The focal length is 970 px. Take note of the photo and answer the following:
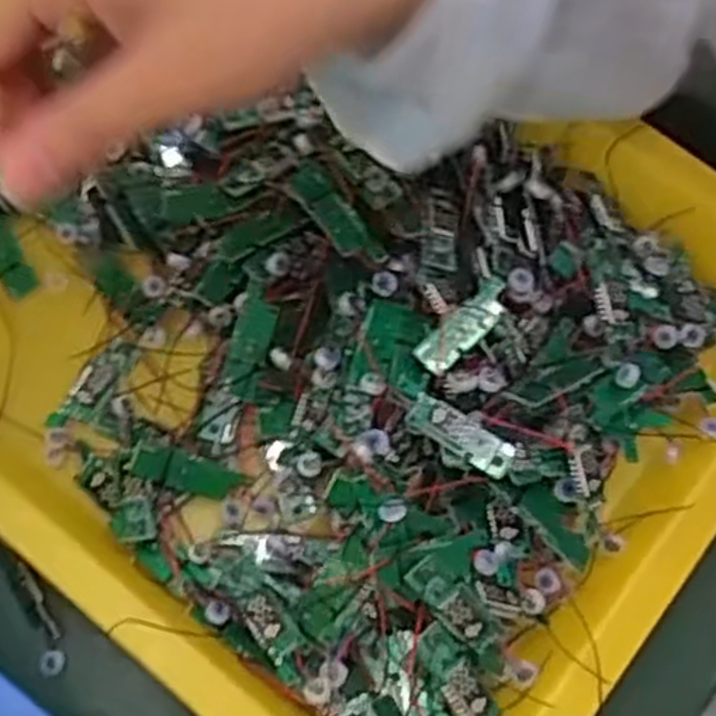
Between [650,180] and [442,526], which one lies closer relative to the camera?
[442,526]

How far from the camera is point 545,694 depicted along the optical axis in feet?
1.006

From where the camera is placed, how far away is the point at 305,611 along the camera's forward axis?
1.025 ft

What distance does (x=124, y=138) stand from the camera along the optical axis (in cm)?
23.5

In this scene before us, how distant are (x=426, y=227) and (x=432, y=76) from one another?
0.084 meters

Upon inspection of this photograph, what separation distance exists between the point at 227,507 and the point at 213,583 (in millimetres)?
27

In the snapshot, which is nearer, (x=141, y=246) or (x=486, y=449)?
(x=486, y=449)

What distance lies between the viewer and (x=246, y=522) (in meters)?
0.335

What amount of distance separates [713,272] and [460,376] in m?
0.116

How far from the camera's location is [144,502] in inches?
12.60

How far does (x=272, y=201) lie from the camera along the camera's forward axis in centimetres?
35.1

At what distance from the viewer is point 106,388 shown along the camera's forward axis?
1.122 feet

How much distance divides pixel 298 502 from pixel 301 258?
87 mm

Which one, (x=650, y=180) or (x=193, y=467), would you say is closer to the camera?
(x=193, y=467)

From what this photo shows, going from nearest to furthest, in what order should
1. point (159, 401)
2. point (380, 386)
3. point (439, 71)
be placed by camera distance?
1. point (439, 71)
2. point (380, 386)
3. point (159, 401)

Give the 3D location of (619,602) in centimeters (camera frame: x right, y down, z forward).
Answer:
(8.2, 7.8, 32.0)

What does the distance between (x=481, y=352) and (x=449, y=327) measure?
14 millimetres

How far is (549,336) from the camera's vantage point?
348 mm

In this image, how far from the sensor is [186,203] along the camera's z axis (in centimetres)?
35.4

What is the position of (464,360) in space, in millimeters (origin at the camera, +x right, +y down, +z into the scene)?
(34, 1, 323)

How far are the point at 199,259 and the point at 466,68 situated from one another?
0.133 m

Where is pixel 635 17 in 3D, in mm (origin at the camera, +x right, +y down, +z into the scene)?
(79, -99, 293)

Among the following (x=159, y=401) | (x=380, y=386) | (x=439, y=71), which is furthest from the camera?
(x=159, y=401)
